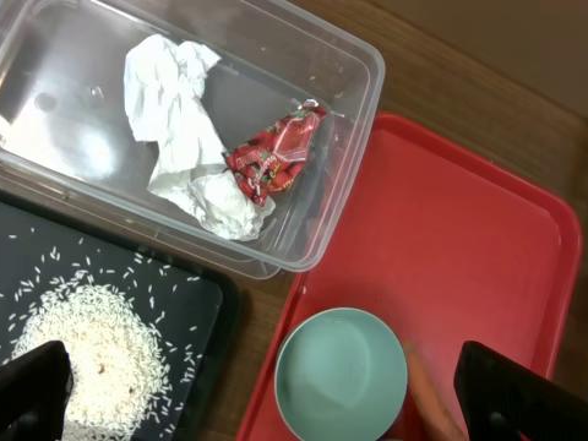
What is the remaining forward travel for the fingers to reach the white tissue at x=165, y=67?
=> Roughly 286 mm.
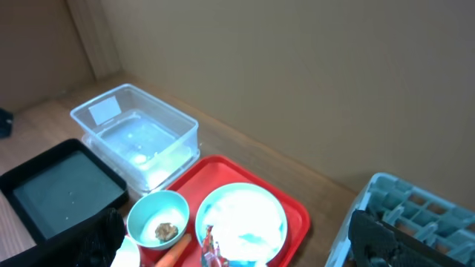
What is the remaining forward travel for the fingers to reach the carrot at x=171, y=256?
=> Roughly 229 mm.
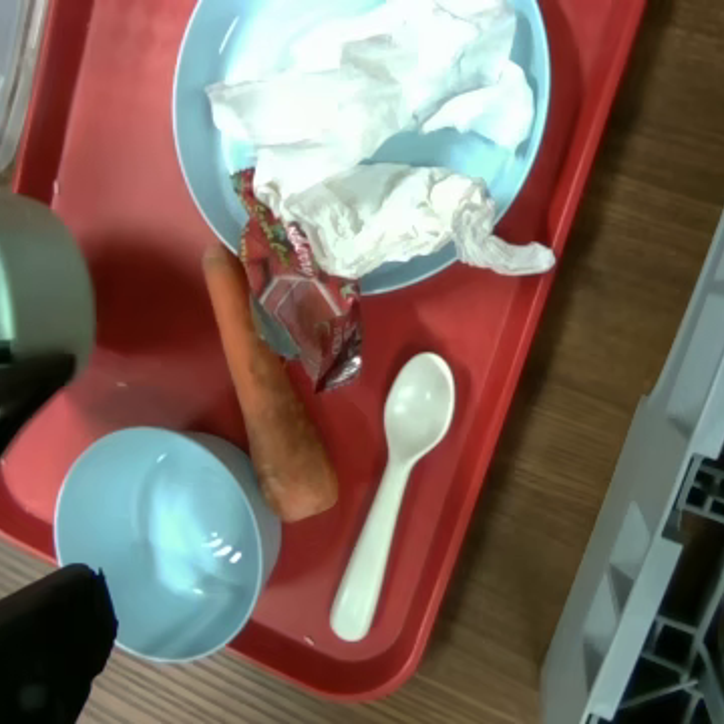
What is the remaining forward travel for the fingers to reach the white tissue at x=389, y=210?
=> Roughly 214 mm.
